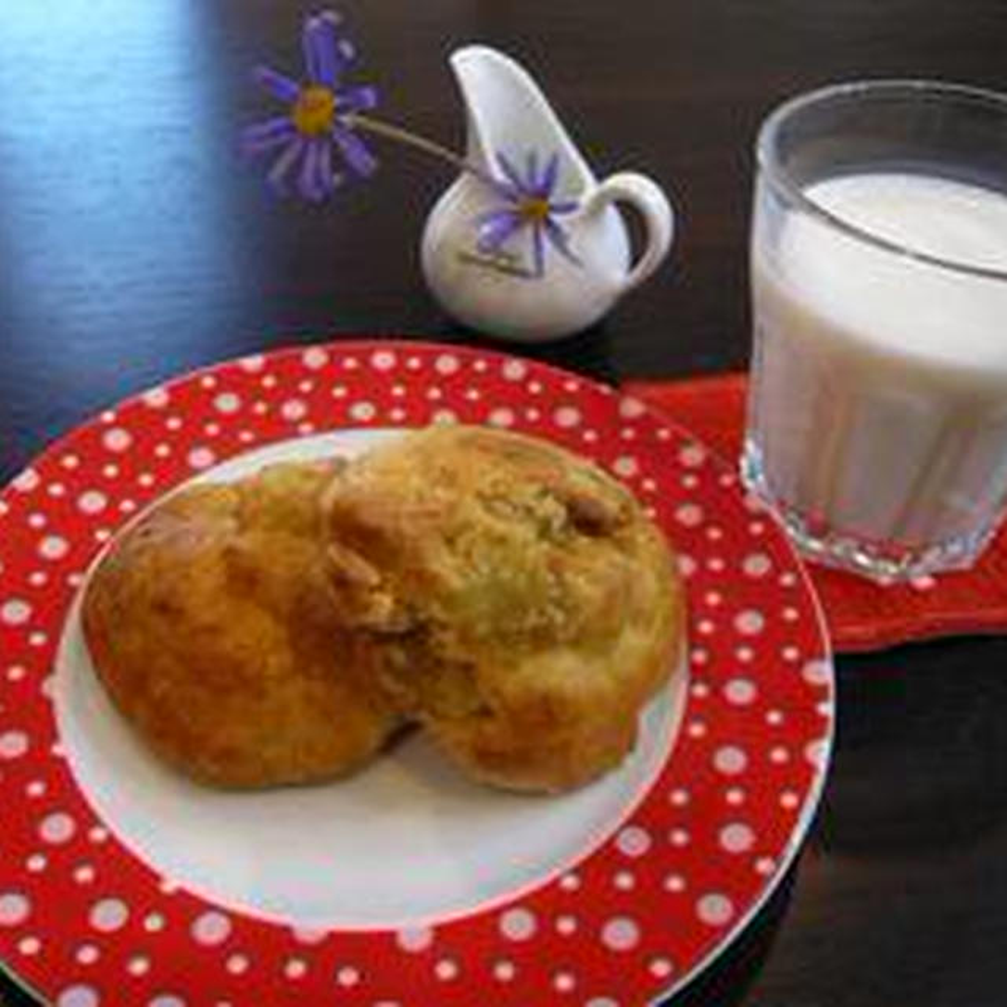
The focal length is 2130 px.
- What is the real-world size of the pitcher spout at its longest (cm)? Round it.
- Roughly 5 centimeters at its longest.
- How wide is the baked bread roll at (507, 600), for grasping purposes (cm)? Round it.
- Around 9 centimeters, I'd say.
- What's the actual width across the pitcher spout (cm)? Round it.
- 3 centimeters or so.
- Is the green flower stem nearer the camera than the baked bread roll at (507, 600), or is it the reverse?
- Pretty sure it's the baked bread roll.
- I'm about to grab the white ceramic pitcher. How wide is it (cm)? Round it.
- Around 7 centimeters, I'd say.
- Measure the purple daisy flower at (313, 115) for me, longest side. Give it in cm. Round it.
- Around 5 centimeters, longest side.
